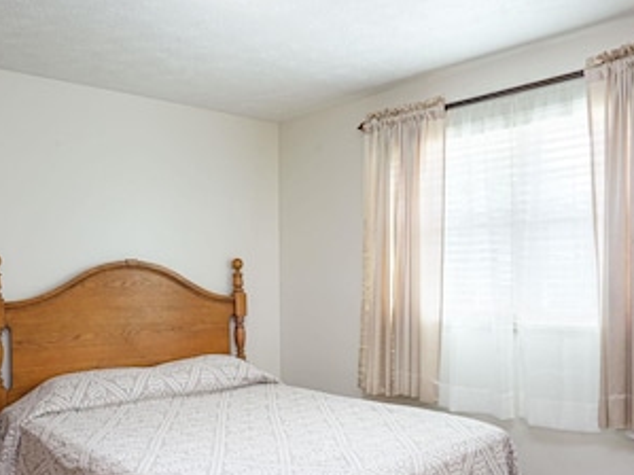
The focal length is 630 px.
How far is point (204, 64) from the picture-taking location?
3.38m

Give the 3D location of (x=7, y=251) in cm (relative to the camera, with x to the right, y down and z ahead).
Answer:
(-163, 8, 339)

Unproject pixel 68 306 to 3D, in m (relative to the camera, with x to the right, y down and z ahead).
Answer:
(-1.36, 0.39, 3.49)

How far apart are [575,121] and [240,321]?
93.8 inches

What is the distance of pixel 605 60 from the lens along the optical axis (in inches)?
111

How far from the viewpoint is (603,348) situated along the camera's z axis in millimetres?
2716

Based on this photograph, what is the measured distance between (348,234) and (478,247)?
3.24ft

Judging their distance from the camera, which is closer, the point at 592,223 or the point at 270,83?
the point at 592,223

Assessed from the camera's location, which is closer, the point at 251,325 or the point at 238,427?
the point at 238,427

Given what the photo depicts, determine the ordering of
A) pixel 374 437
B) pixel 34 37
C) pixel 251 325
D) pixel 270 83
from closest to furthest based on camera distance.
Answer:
pixel 374 437
pixel 34 37
pixel 270 83
pixel 251 325

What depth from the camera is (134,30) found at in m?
2.94

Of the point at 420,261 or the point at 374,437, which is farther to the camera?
the point at 420,261

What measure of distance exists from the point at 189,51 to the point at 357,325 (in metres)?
1.86

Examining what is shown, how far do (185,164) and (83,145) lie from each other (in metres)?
0.65

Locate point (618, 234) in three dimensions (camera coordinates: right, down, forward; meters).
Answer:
(1.29, -0.01, 2.70)

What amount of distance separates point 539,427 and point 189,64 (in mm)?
2534

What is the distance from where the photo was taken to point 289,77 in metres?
3.60

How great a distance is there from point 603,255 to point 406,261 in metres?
1.08

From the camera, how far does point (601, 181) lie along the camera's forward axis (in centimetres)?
280

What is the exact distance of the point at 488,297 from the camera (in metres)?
3.23

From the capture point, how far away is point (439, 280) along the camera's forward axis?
339cm

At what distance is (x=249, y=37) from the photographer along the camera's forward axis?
302cm

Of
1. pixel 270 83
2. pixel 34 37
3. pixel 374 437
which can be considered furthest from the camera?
pixel 270 83
